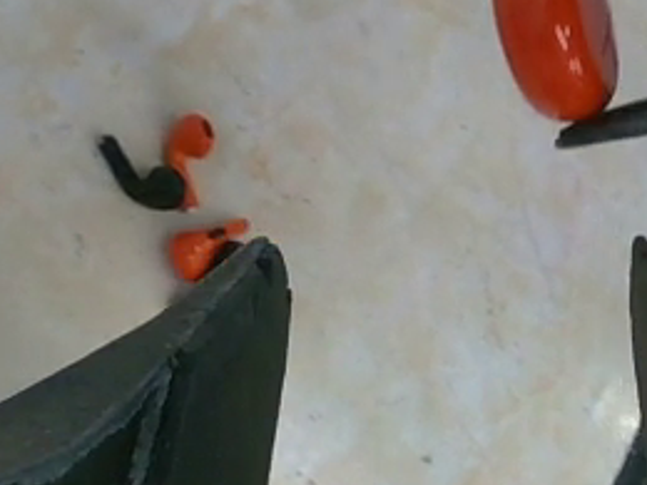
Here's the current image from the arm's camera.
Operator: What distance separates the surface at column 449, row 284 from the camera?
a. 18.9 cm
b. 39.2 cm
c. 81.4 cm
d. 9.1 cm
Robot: b
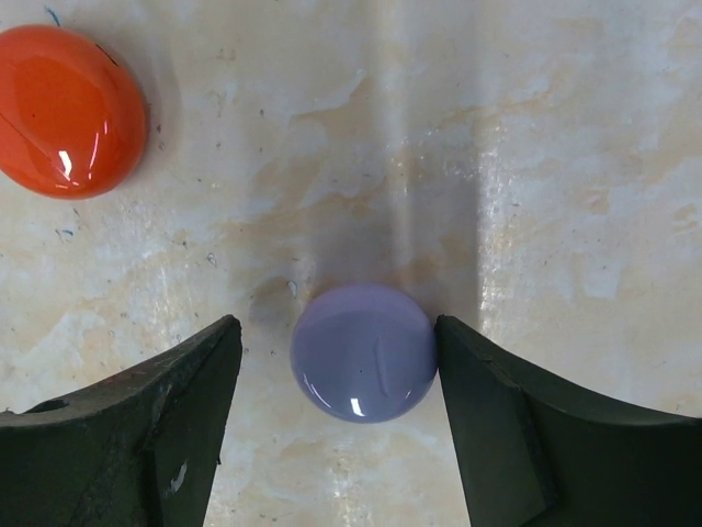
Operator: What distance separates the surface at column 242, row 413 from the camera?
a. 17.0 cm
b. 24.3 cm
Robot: a
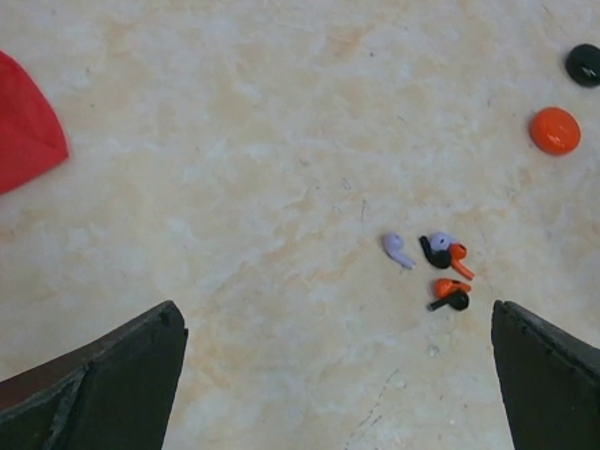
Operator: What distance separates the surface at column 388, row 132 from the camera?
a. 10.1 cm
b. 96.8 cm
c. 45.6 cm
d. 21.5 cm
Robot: c
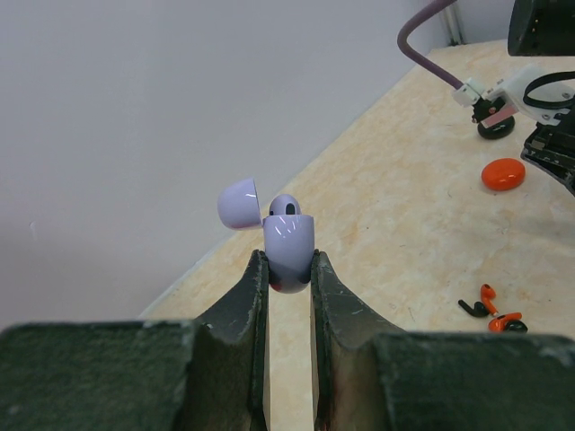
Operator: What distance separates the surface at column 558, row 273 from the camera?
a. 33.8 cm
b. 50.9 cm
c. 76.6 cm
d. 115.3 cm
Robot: a
